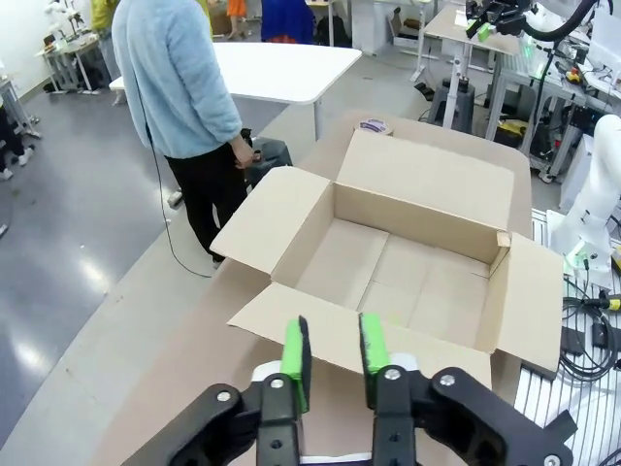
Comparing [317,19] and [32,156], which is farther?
[317,19]

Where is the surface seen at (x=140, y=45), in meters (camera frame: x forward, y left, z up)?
(0.763, 0.448, 0.511)

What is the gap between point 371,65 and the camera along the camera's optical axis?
3487 millimetres

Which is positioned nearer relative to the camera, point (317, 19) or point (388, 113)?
point (388, 113)

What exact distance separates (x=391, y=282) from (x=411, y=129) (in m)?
0.542

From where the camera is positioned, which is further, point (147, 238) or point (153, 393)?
point (147, 238)

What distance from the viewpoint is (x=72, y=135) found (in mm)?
2950

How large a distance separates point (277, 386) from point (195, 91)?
960 mm

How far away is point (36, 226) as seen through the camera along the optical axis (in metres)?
2.117

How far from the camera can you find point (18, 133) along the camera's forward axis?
2.981 metres

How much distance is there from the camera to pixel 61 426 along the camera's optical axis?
47.02 inches

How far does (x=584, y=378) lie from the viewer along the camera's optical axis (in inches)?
22.31

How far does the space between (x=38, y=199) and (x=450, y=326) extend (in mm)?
3114

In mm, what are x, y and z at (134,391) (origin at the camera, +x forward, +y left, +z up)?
(515, 301, -266)

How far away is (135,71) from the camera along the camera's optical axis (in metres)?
0.850

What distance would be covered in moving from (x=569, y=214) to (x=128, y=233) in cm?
219.4

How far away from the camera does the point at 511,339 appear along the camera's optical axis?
436 millimetres

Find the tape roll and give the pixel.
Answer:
[374,126]

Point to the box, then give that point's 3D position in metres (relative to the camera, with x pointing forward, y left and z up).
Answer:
(418,209), at (0.634, -0.206, 0.052)
